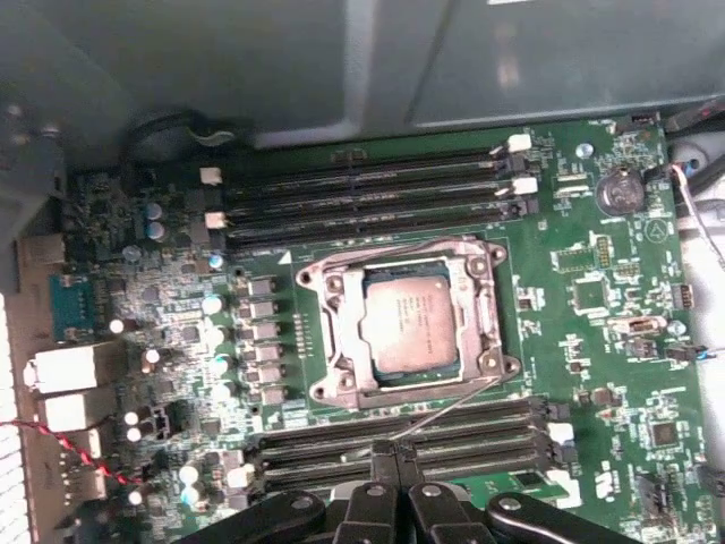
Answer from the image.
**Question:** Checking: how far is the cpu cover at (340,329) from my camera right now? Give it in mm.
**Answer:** 212 millimetres.

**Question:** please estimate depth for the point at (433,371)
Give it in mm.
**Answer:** About 216 millimetres from the camera.

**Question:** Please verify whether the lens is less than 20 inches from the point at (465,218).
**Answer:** Yes.

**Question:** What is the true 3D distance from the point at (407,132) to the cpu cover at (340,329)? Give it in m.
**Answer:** 0.101 metres

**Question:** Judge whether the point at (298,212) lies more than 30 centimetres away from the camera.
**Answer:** No.

